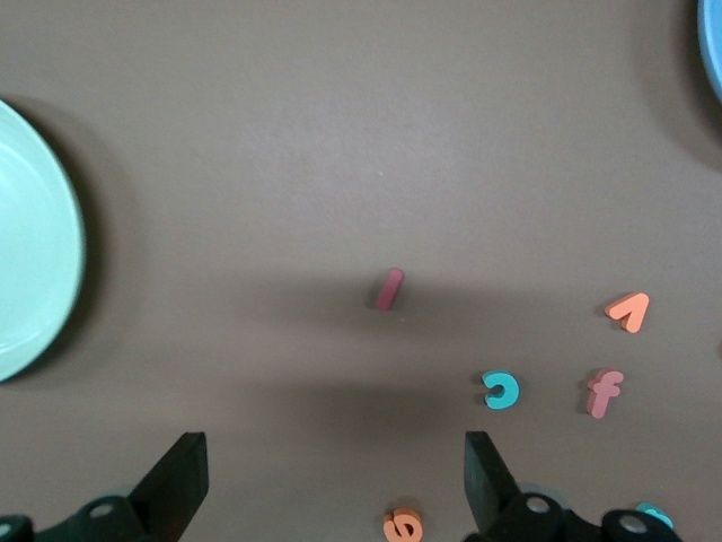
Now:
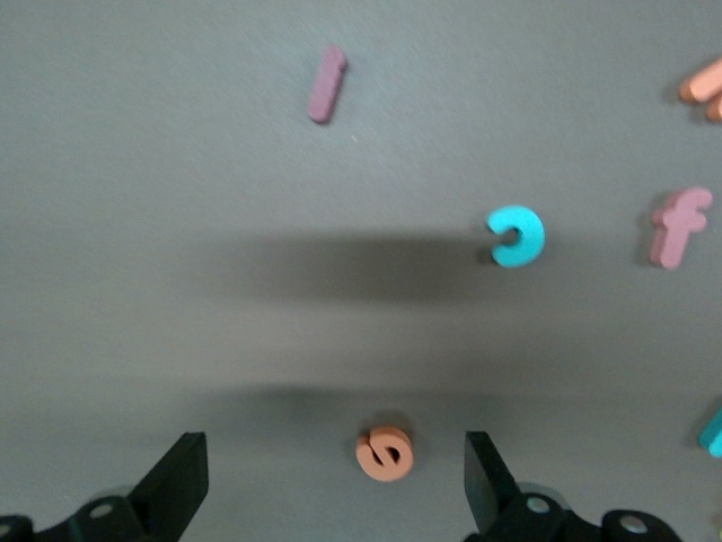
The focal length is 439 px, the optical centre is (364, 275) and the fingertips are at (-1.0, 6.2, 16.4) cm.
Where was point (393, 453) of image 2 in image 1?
[409, 528]
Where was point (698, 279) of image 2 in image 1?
[616, 425]
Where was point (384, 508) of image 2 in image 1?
out of view
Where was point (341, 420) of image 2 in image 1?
[374, 501]
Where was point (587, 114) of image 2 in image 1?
[549, 318]
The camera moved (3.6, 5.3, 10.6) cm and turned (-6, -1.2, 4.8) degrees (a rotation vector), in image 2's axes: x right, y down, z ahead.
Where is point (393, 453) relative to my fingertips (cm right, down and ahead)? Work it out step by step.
Same point in image 1: (409, 528)
Lens distortion: small
Corrected for the turn = (409, 528) rotated by (6, 1.2, -4.8) degrees = (434, 466)
Shift in x = 434 − 393 = 41 px
Pixels from centre = 434 − 364 = 70 px
Depth = (focal length × move right − pixels from centre × move ahead) ÷ shift = (439 × 3.6 − 70 × 10.6) ÷ 41 = (1580.4 − 742) ÷ 41 = 838.4 ÷ 41 = 20.4 cm
Right of the camera = (x − centre x) × depth ÷ focal length = (393 − 364) × 20.4 ÷ 439 = 1.3 cm
Down from the camera = (y − centre y) × depth ÷ focal length = (453 − 275) × 20.4 ÷ 439 = 8.3 cm
Offset = (right, down, depth) − fingertips = (1.3, 8.3, 20.4) − (-1.0, 6.2, 16.4) = (2.3, 2.1, 4.0) cm
Is that point where the fingertips would close? no
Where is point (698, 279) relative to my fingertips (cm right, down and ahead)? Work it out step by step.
Same point in image 1: (616, 425)
Lens distortion: small
Corrected for the turn = (616, 425) rotated by (6, 1.2, -4.8) degrees = (631, 355)
Shift in y = 355 − 279 = 76 px
Pixels from centre = 355 − 275 = 80 px
Depth = (focal length × move down − pixels from centre × move ahead) ÷ shift = (439 × 5.3 − 80 × 10.6) ÷ 76 = (2326.7 − 848) ÷ 76 = 1478.7 ÷ 76 = 19.5 cm
Right of the camera ≈ 15.1 cm
Down from the camera ≈ 0.2 cm
Offset = (right, down, depth) − fingertips = (15.1, 0.2, 19.5) − (-1.0, 6.2, 16.4) = (16.1, -6.0, 3.1) cm
Is that point where the fingertips would close? no
